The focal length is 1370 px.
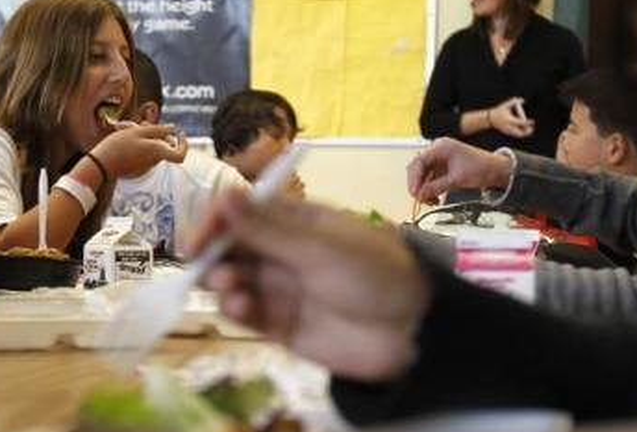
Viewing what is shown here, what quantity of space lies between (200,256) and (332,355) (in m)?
0.09

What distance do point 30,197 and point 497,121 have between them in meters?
1.80

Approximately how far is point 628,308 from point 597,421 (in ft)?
2.17

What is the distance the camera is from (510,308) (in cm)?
75

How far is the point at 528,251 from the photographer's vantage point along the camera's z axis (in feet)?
4.45

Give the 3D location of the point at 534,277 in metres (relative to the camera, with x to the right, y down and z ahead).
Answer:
(0.21, 0.06, 1.38)

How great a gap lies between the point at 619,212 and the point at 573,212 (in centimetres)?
7

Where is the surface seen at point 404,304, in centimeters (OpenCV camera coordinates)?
(4, 5, 72)

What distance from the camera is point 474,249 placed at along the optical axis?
1.36 metres

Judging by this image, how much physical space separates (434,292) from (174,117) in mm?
4146

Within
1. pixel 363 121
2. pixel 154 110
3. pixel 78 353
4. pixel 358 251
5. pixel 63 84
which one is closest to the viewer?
pixel 358 251

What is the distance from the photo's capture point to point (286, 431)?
2.26ft

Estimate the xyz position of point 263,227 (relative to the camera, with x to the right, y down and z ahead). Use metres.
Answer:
(-0.03, 0.01, 0.70)

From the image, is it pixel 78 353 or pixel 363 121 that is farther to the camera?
pixel 363 121

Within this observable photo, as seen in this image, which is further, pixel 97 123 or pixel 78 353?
pixel 97 123

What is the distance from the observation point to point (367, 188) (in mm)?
4676

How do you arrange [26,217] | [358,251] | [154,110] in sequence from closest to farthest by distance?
[358,251], [26,217], [154,110]

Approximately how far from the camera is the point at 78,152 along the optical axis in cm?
320

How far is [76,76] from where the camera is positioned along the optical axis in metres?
3.03

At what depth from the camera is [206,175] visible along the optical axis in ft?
11.4

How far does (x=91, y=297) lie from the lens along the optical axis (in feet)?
5.18

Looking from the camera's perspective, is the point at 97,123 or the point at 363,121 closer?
the point at 97,123

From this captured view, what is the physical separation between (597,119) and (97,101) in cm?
120
